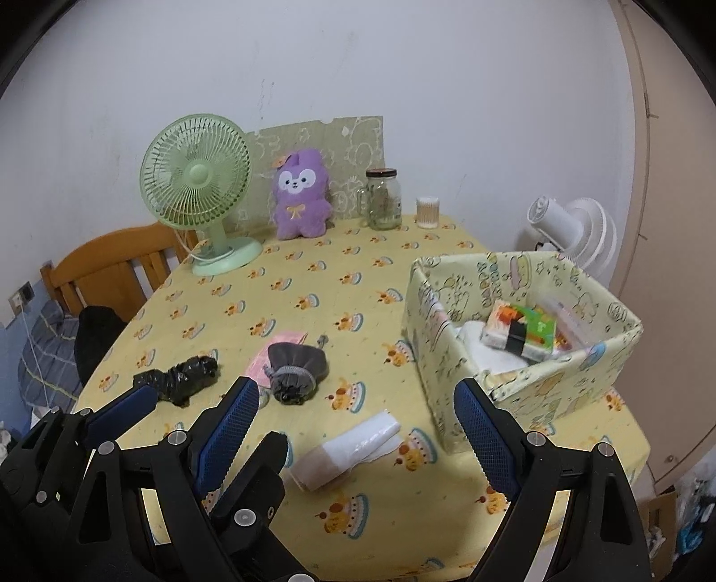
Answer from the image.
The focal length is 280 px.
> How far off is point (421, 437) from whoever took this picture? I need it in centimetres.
It's 21.1 centimetres away.
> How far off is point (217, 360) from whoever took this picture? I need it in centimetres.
It's 30.7 centimetres away.
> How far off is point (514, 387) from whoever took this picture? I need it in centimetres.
It's 13.1 centimetres away.
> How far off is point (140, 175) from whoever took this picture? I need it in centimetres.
It's 32.5 centimetres away.
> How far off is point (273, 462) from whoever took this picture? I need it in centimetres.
It's 9.2 centimetres away.
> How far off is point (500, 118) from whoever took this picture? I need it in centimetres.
It's 56.3 centimetres away.
